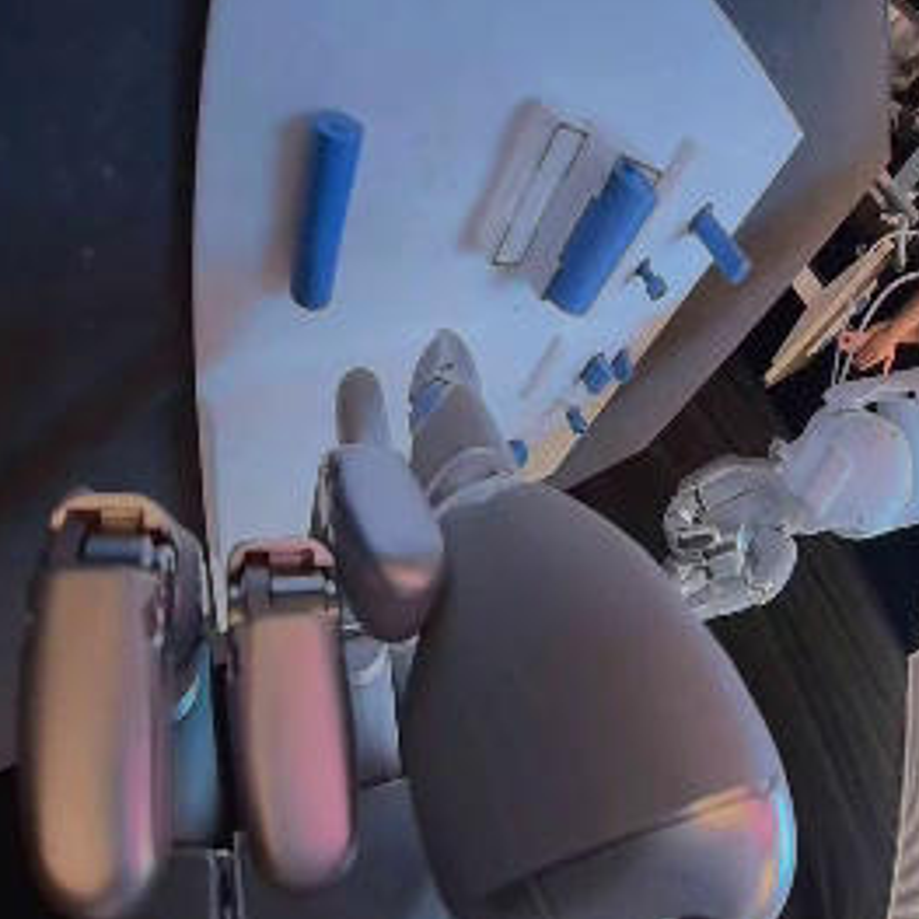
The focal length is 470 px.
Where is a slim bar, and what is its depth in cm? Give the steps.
Location: (323, 207)
Edges: (315, 310), (338, 112)
Size in the image = √((338 − 315)² + (310 − 112)²) = 199 px
Physical size ≈ 5.0 cm
Distance from the camera = focal length × physical size / size in the image = 470 × 5.0 / 199 = 11.8 cm
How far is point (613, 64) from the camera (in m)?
0.15
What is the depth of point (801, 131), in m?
0.27
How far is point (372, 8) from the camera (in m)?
0.10
